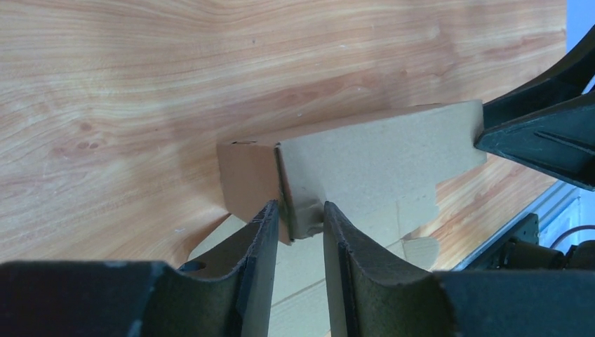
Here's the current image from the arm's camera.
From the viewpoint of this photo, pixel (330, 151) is 0.15 m away.
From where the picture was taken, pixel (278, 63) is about 0.23 m away.
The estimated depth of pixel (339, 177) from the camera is 0.15 m.
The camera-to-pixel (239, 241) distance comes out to 0.09 m.
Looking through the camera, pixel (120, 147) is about 0.18 m away.
